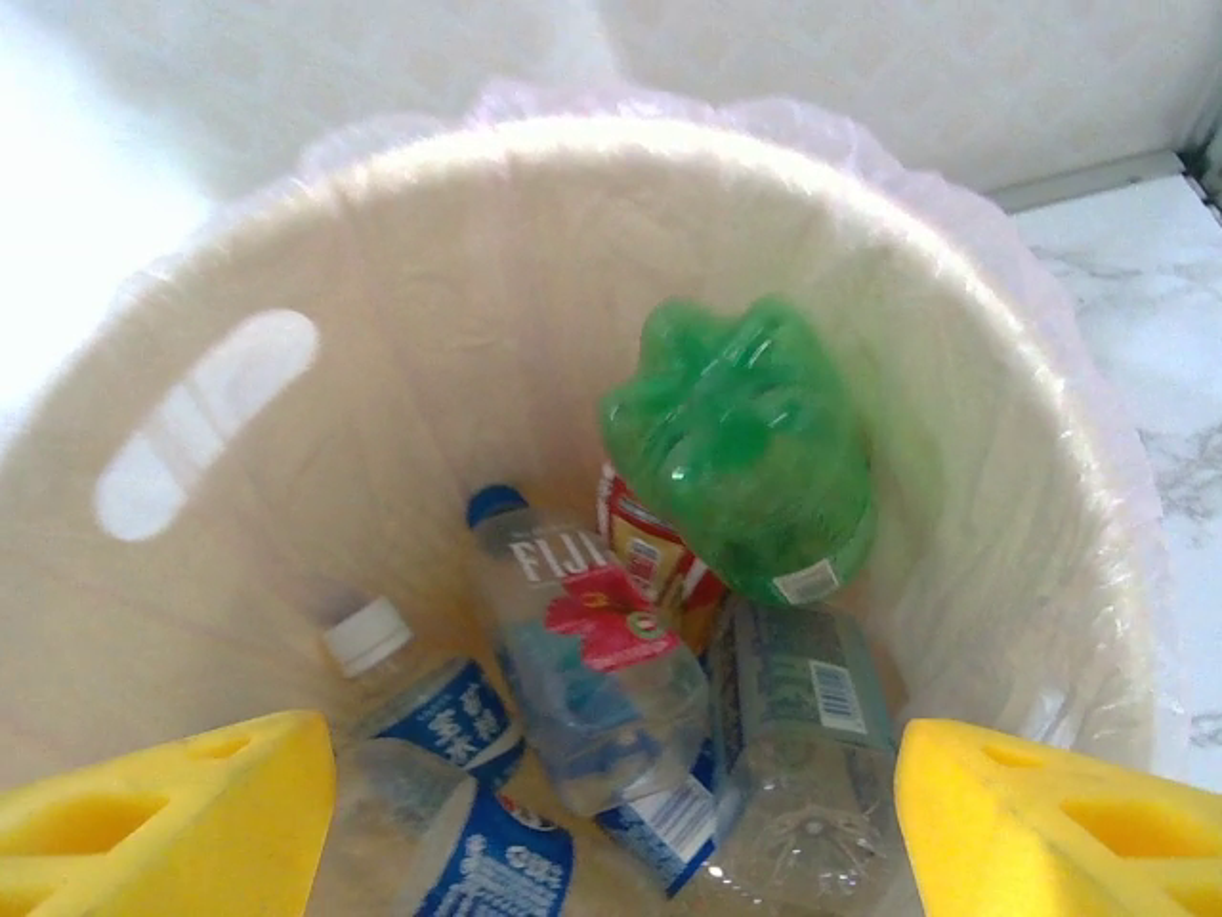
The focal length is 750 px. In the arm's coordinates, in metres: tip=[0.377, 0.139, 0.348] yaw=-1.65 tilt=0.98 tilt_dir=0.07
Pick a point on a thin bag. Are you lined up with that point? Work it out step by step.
Thin bag: at (1098, 461)
Going straight down, the gripper lands at: (739, 855)
Error right in the image ≈ 0.080 m
Error up in the image ≈ 0.052 m
Image right, in the arm's axes = (cos(yaw), sin(yaw)) = (cos(-1.65), sin(-1.65)) = (-0.079, -0.997)
Image up, in the arm's axes = (-sin(yaw), cos(yaw)) = (0.997, -0.079)
Move = error right × image right + error up × image up = 0.080 × (-0.079, -0.997) + 0.052 × (0.997, -0.079) = (0.046, -0.084) m
Goal = tip + move = (0.377, 0.139) + (0.046, -0.084) = (0.423, 0.055) m
Distance to move = √(0.046² + (-0.084)²) = 0.096 m
Lined up (within 0.02 m)? 0.096 ≥ 0.02, so no
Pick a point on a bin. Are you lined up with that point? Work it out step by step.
Bin: at (480, 287)
Going straight down, the gripper lands at: (739, 855)
Error right in the image ≈ -0.068 m
Error up in the image ≈ 0.170 m
Image right, in the arm's axes = (cos(yaw), sin(yaw)) = (cos(-1.65), sin(-1.65)) = (-0.079, -0.997)
Image up, in the arm's axes = (-sin(yaw), cos(yaw)) = (0.997, -0.079)
Move = error right × image right + error up × image up = -0.068 × (-0.079, -0.997) + 0.170 × (0.997, -0.079) = (0.175, 0.054) m
Goal = tip + move = (0.377, 0.139) + (0.175, 0.054) = (0.552, 0.193) m
Distance to move = √(0.175² + 0.054²) = 0.183 m
Lined up (within 0.02 m)? 0.183 ≥ 0.02, so no
